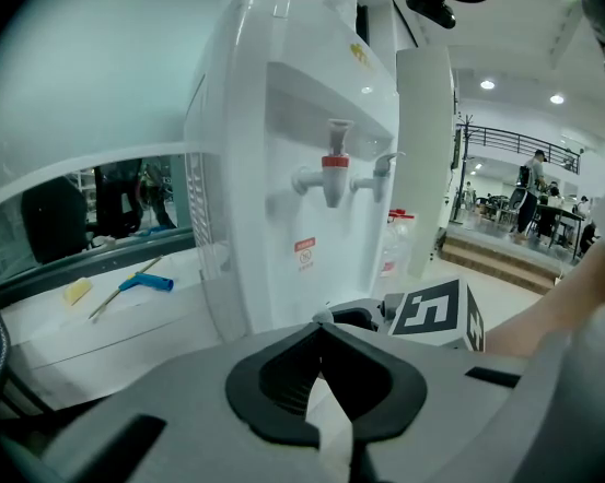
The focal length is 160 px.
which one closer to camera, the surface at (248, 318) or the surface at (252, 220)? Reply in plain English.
the surface at (252, 220)
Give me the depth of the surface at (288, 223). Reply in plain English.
I'd estimate 7.2 inches.
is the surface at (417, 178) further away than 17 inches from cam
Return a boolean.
true
